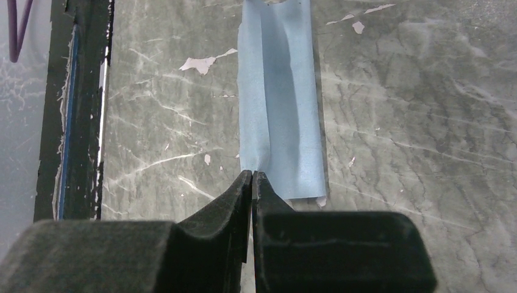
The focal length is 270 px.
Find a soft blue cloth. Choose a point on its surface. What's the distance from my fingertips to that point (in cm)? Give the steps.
Where the fingertips would meet: at (253, 178), depth: about 14.9 cm
Soft blue cloth: at (278, 120), depth: about 18.3 cm
Ahead = object depth - fingertip depth = 18.3 - 14.9 = 3.4 cm
Right of the fingertips: about 1.6 cm
Down from the fingertips: about -3.6 cm
Straight-line distance = sqrt(ahead^2 + right^2 + down^2) = sqrt(3.4^2 + 1.6^2 + (-3.6)^2) = 5.2 cm
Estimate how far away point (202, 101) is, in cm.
22.0
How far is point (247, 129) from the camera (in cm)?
19.0
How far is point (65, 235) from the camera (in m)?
0.033
